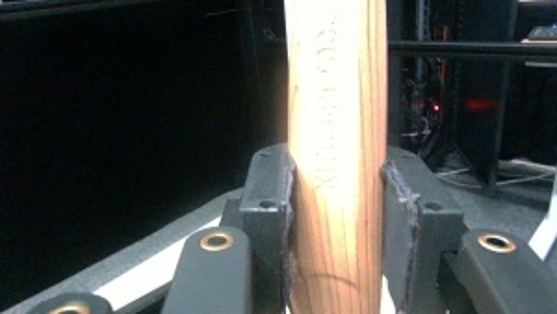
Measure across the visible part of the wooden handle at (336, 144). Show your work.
Physical size ≈ 2.2 cm
Edges: (289, 146), (385, 143)
Size in pixels = sqrt((385 - 289)^2 + (146 - 143)^2) = 96 px
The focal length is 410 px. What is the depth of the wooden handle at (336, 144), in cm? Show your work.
Distance from the camera = focal length * physical size / size in pixels = 410 * 2.2 / 96 = 9.4 cm
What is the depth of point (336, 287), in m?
0.09
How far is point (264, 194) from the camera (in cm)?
8.2
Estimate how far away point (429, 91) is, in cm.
202.0
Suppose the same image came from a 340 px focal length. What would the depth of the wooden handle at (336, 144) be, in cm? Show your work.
Distance from the camera = focal length * physical size / size in pixels = 340 * 2.2 / 96 = 7.8 cm
